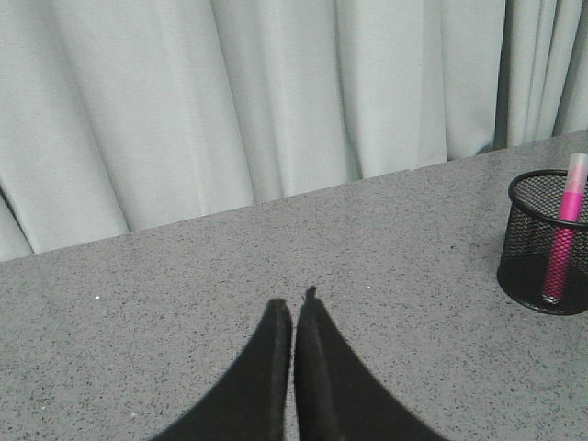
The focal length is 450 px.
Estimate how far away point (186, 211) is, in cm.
57.1
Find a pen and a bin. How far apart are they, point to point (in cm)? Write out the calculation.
Pen: pixel (562, 231), depth ≈ 34.7 cm
Bin: pixel (535, 266), depth ≈ 38.2 cm
Difference in the image plane ≈ 3.2 cm
Depth difference = 38.2 − 34.7 = 3.5 cm
Straight-line distance = √(difference in the image plane² + depth difference²) = √(3.2² + 3.5²) = 4.7 cm
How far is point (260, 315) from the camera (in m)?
0.42
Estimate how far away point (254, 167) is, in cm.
58.4
